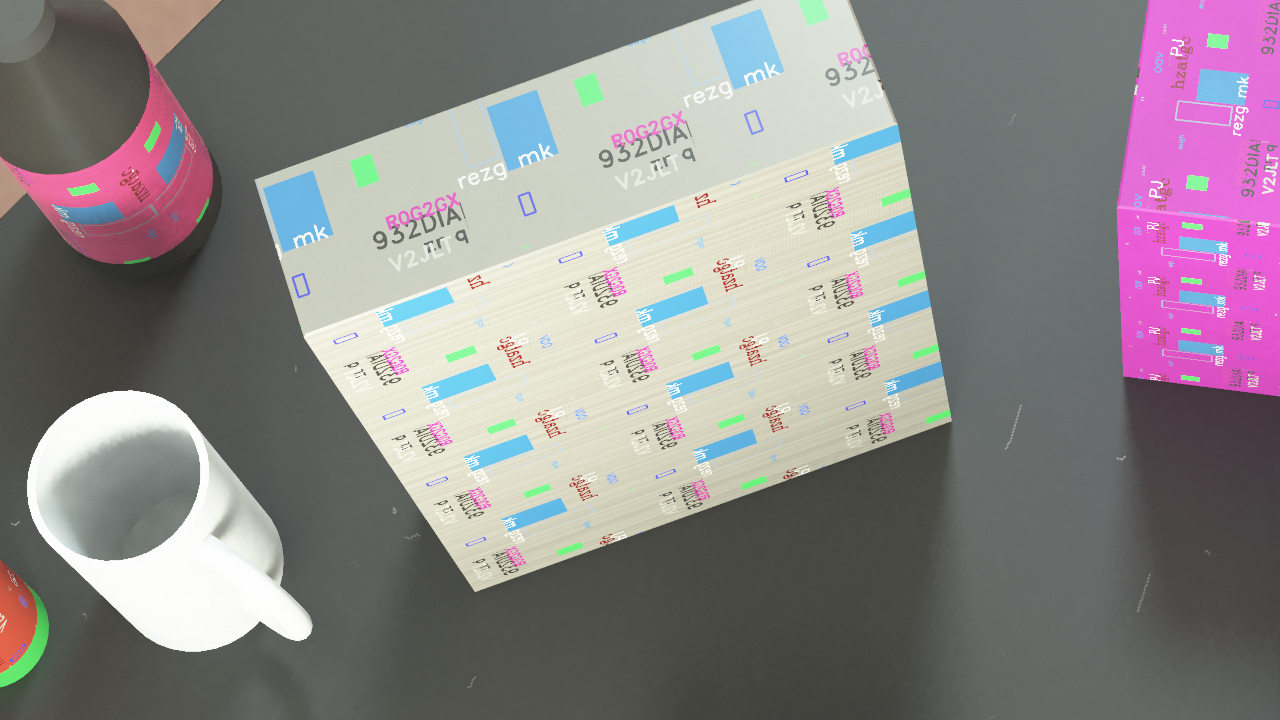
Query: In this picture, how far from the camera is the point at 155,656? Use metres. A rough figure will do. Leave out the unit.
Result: 1.3
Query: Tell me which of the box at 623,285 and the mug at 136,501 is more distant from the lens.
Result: mug
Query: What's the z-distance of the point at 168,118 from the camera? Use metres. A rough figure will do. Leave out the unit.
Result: 1.3
